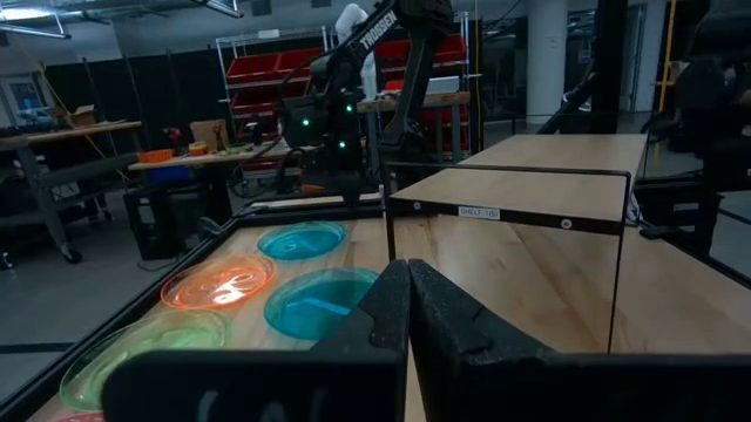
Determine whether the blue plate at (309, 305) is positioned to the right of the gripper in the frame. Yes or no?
no
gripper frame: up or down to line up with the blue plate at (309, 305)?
down
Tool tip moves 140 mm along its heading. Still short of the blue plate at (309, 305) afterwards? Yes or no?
yes
